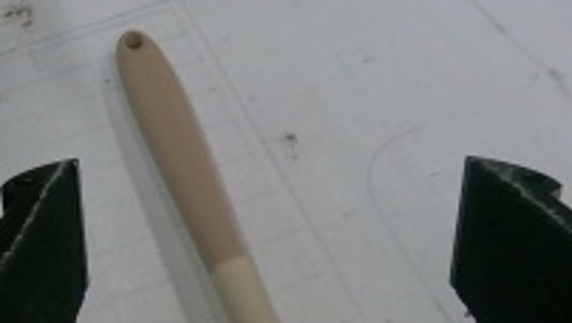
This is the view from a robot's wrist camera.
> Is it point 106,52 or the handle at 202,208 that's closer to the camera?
the handle at 202,208
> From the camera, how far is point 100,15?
about 0.30 m
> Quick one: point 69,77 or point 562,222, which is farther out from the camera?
point 69,77
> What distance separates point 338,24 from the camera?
about 0.30 m
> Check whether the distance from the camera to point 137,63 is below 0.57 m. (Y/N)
Y
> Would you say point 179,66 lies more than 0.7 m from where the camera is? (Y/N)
N
